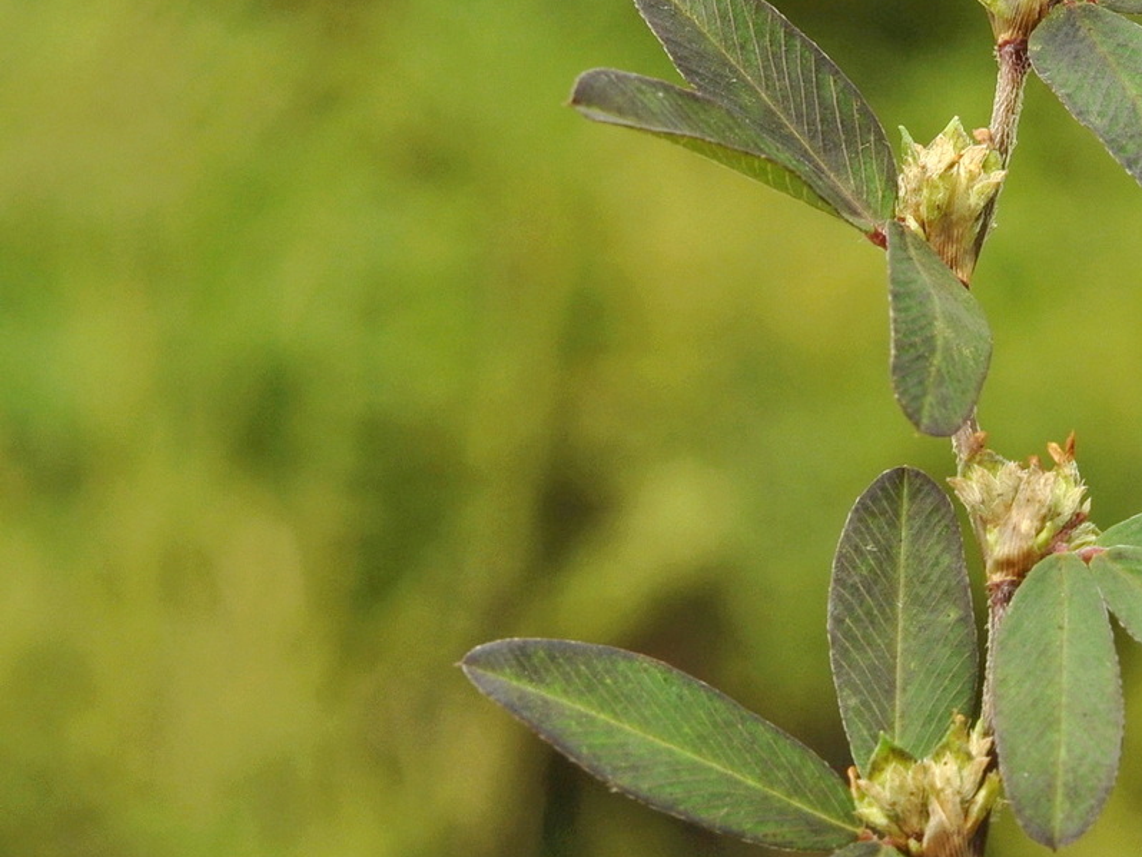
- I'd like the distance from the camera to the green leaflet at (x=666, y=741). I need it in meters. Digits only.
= 0.095
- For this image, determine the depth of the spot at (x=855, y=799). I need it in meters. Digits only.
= 0.096
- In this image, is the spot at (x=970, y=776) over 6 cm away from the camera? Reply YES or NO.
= YES
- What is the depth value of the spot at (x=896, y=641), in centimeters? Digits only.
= 9.9
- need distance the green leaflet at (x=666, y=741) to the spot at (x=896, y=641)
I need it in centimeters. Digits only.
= 0.9
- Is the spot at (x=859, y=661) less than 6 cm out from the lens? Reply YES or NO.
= NO
